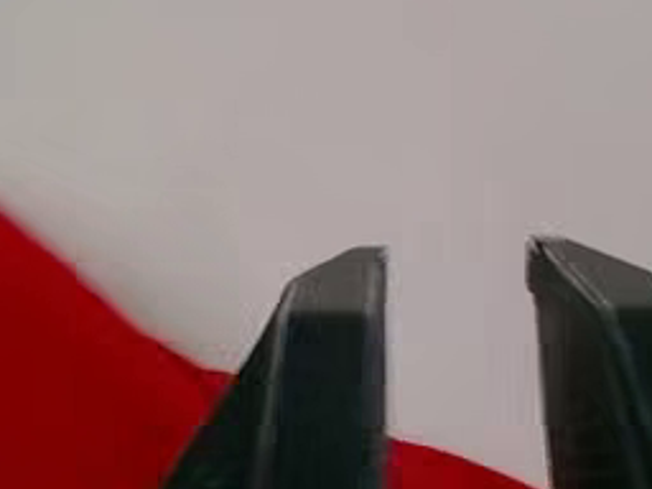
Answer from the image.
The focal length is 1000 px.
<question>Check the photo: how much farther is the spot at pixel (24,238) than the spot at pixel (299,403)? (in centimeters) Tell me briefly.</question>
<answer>11.8 centimetres behind.</answer>
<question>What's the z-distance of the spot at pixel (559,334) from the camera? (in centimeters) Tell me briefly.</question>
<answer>It's roughly 8.4 centimetres from the lens.</answer>
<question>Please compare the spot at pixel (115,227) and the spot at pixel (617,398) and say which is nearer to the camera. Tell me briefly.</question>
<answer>The spot at pixel (617,398) is closest.</answer>
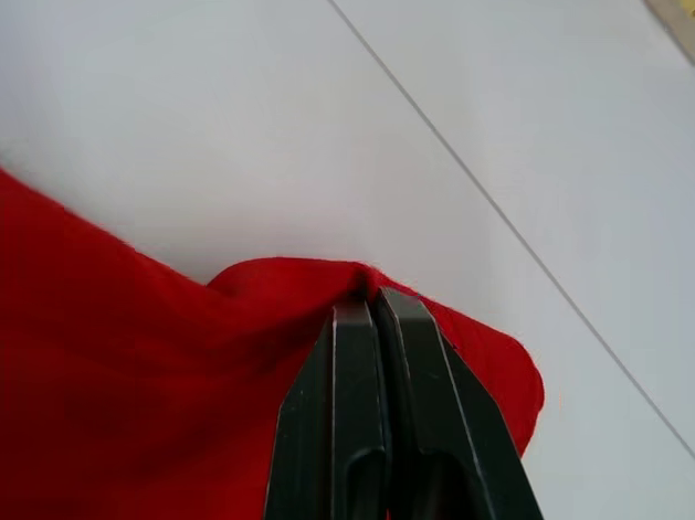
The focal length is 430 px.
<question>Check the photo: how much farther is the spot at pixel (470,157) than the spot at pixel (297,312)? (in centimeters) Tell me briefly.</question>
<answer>9.8 centimetres behind.</answer>
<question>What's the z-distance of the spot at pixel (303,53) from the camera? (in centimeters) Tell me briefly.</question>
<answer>It's roughly 16.4 centimetres from the lens.</answer>
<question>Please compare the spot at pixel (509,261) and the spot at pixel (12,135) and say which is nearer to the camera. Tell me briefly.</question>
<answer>The spot at pixel (12,135) is closest.</answer>
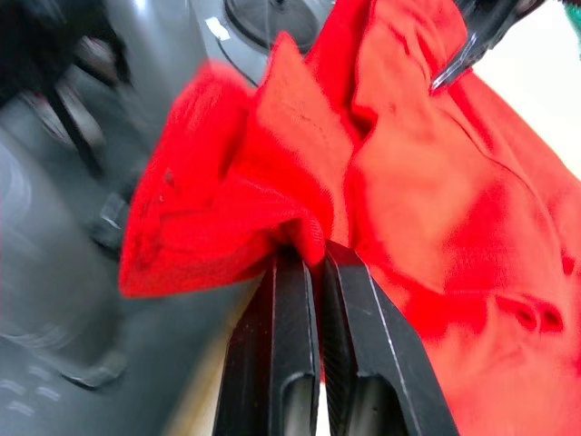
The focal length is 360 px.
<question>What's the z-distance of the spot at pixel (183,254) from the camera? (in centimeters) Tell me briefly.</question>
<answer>It's roughly 8.2 centimetres from the lens.</answer>
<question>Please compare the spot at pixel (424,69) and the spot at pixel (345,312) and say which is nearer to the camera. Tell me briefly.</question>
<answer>The spot at pixel (345,312) is closest.</answer>
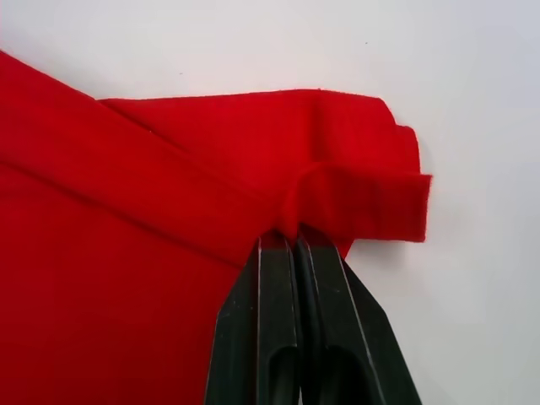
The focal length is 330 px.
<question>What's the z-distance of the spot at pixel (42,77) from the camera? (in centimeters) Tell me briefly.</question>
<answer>It's roughly 11.4 centimetres from the lens.</answer>
